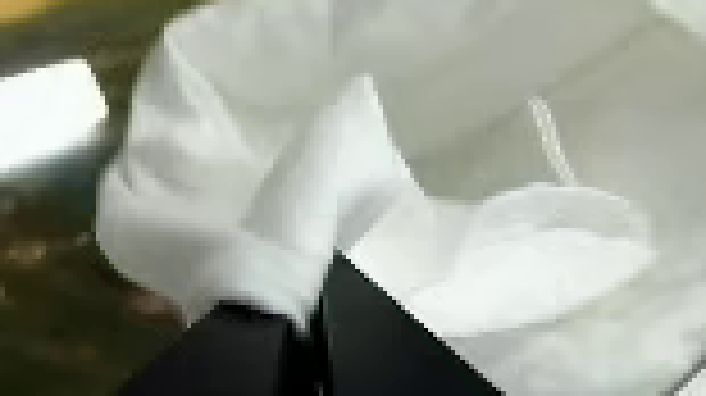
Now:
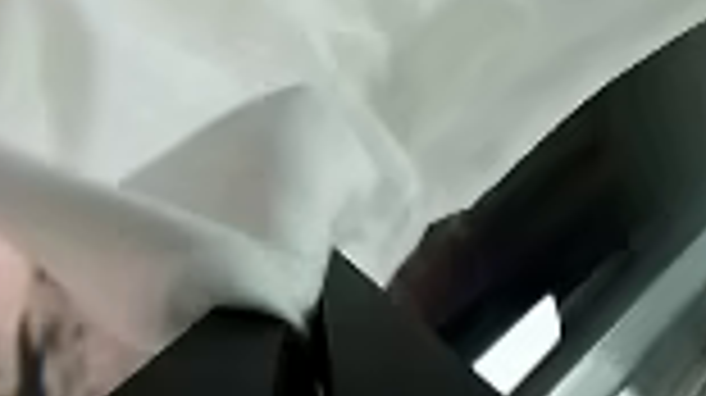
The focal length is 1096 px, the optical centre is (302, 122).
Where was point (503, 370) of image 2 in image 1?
out of view
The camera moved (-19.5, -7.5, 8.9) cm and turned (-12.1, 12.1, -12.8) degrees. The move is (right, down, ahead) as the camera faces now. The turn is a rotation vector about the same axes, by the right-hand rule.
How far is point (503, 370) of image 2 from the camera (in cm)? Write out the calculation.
In image 1: out of view, so can't triangulate
Depth by eye ≈ 58.0 cm
